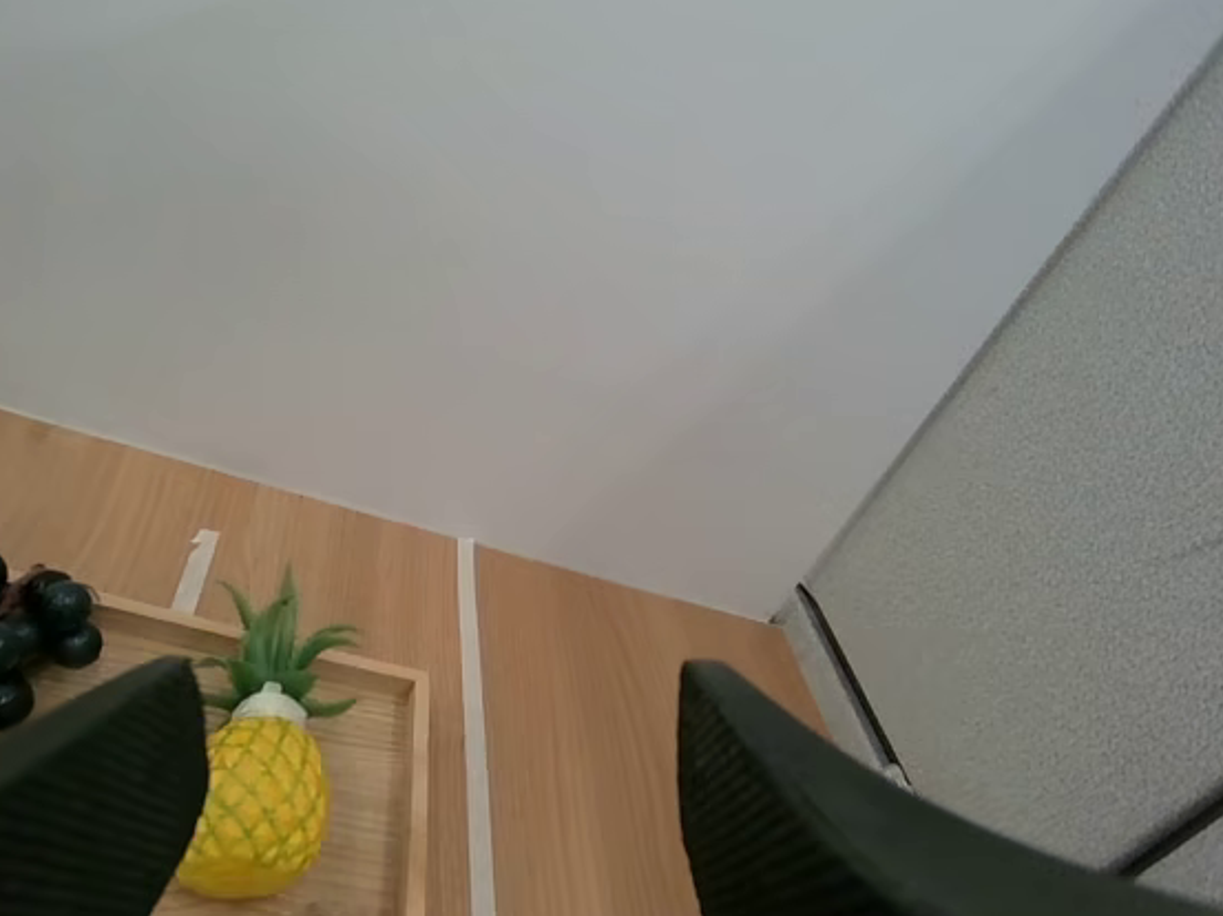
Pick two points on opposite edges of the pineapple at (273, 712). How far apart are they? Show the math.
True size ≈ 13.4 cm
Opposite edges: (250, 897), (291, 572)
Size in pixels = √((291 − 250)² + (897 − 572)²) = 328 px
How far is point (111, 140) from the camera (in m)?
0.44
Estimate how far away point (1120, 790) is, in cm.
43.1
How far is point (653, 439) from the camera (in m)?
0.58
